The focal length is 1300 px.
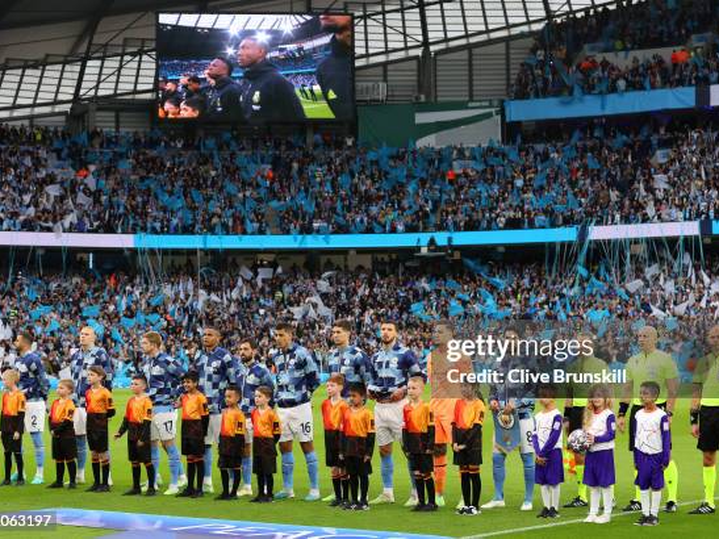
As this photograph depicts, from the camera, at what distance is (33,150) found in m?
64.2

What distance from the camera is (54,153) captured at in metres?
64.9

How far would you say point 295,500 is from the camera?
18.0 meters

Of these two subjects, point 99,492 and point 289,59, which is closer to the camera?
point 99,492

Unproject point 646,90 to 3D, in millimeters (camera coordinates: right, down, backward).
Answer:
(14177, -8877, -64445)

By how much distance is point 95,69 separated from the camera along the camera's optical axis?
2670 inches

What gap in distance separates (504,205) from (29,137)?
23.9 m

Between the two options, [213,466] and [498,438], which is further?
[213,466]

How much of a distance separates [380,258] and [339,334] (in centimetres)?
5048

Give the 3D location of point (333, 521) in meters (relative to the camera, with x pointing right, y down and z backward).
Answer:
(-0.32, 3.06, -15.84)

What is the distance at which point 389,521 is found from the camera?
51.6 feet

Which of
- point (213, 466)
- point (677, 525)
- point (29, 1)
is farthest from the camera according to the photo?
point (29, 1)

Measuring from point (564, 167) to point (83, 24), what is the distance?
81.8 ft

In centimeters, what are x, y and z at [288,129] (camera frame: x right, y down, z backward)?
(-383, -756, -7031)

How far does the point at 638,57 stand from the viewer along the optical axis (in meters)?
66.6

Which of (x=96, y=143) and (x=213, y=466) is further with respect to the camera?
(x=96, y=143)

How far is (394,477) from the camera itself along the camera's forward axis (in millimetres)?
21297

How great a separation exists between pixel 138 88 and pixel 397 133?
14061mm

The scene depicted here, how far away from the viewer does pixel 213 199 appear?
213 feet

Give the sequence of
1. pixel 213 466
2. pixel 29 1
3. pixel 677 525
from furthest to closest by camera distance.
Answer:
pixel 29 1 > pixel 213 466 > pixel 677 525

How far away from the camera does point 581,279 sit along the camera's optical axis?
58099 mm

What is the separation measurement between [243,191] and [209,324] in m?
11.4

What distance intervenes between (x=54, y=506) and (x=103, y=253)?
158ft
